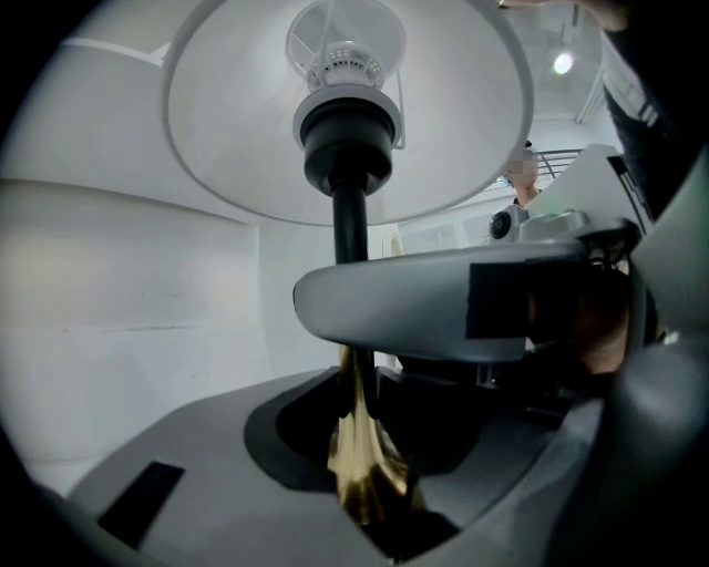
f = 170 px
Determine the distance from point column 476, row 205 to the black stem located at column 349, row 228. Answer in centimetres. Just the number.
423.3
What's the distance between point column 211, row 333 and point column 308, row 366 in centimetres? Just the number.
19.4
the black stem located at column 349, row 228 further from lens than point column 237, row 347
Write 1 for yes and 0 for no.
0
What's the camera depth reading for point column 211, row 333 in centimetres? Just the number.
24.6
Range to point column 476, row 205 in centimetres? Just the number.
294.3
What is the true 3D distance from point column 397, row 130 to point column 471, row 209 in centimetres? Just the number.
408.3
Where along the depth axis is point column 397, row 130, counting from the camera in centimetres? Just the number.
9.5
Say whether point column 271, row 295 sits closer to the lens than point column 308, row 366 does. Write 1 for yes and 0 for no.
0
